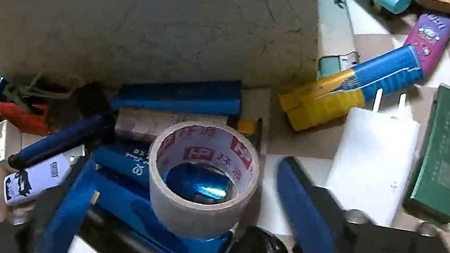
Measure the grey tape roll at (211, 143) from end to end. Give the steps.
Physical size ≈ 4.1 cm
Endpoints: (149, 179), (260, 179)
Apparent size = 260 − 149 = 111 px
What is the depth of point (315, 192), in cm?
8.1
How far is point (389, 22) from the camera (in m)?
0.14
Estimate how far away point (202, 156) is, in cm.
13.0
